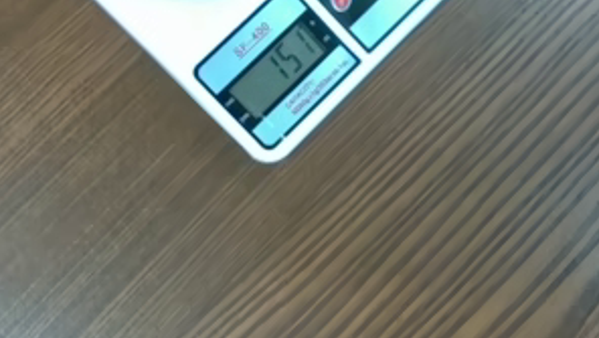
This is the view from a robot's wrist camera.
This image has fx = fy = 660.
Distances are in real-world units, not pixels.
Prompt: Between the spot at pixel (383, 288) and the spot at pixel (531, 318), how far is it?
Response: 8 centimetres.

Prompt: What depth would a depth sensor at the camera report for the spot at pixel (531, 318)?
Response: 35 centimetres.

Prompt: What's the depth to the spot at pixel (98, 164)?
Response: 33 centimetres.

Prompt: How far is it from the spot at pixel (314, 274) over to the spot at pixel (585, 114)?
Response: 18 centimetres.

Prompt: From the camera, how far is the spot at pixel (383, 288)?
Response: 34 centimetres.

Prompt: distance camera the spot at pixel (314, 274)
Response: 34 centimetres.

